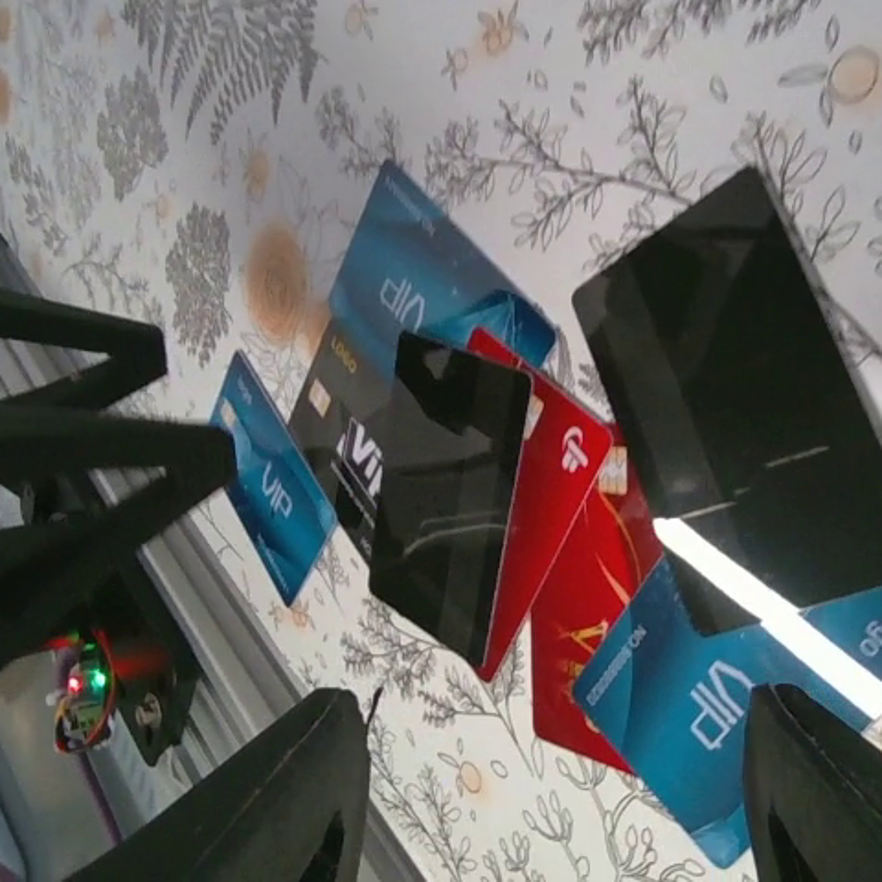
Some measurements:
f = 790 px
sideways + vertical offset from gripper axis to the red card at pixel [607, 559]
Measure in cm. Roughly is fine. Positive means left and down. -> -1, 3
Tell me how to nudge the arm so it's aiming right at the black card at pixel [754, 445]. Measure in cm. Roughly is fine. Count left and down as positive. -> -4, 0
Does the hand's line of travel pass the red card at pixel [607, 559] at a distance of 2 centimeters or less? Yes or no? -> No
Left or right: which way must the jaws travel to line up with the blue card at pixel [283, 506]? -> left
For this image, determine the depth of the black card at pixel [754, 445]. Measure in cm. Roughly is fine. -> 16
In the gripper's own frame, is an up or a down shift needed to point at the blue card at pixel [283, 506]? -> down
